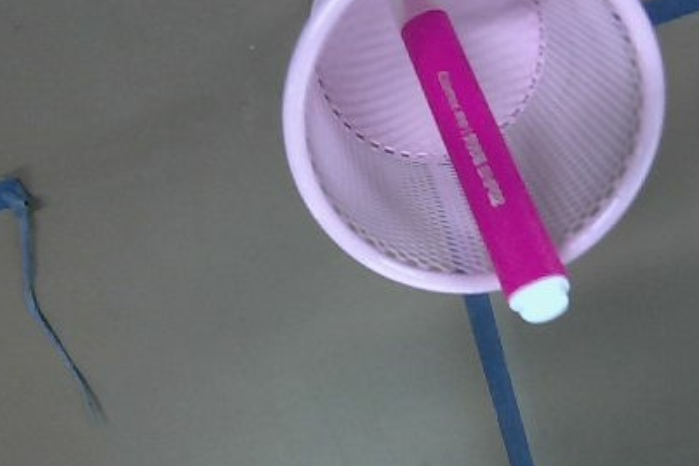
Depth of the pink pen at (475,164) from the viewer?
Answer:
20.6 cm
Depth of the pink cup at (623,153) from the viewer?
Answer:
20.3 cm
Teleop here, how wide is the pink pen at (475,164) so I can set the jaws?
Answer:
1.4 cm
